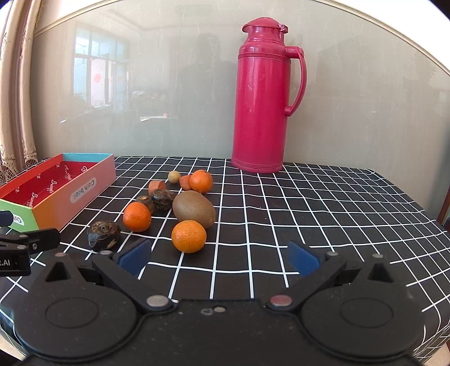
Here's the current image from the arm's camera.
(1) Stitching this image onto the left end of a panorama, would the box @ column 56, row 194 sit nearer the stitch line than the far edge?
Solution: no
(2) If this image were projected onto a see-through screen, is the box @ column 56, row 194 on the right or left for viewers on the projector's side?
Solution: left
